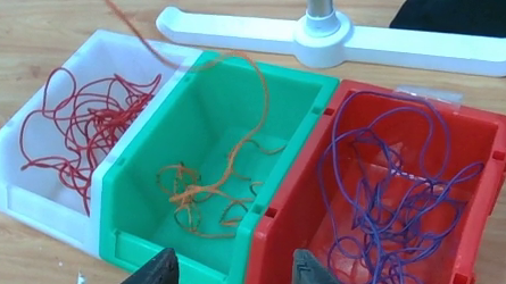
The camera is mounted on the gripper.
Q1. Compute the distance from the fingertips to the white stand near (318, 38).
A1. 36.4 centimeters

